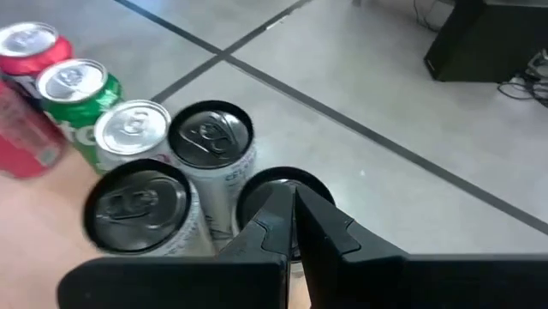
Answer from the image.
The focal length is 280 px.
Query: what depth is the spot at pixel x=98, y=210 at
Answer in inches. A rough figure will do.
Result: 5 inches
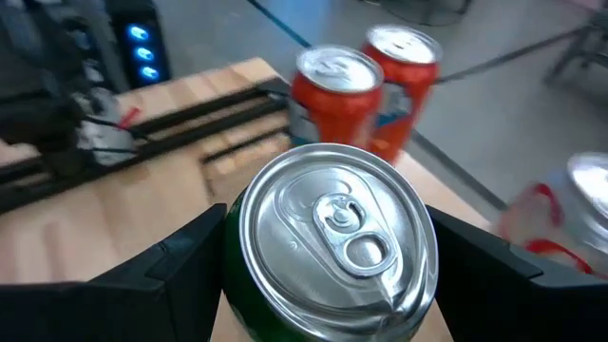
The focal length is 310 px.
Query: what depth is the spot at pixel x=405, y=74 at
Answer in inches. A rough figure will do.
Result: 9 inches
